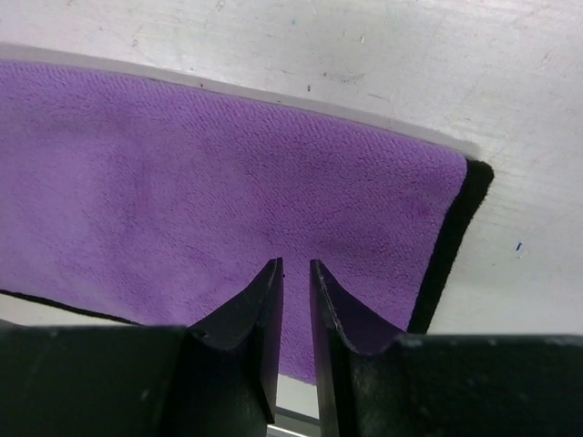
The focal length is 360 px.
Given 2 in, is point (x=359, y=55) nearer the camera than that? no
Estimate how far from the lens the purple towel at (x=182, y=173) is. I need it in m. It's roughly 0.164 m from the lens.
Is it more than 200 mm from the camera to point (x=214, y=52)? no
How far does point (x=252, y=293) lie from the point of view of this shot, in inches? Approximately 4.0 in.
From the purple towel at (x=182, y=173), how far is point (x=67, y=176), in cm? Best guess: 6.3 cm.
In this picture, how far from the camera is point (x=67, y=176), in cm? 17.7 cm or so.
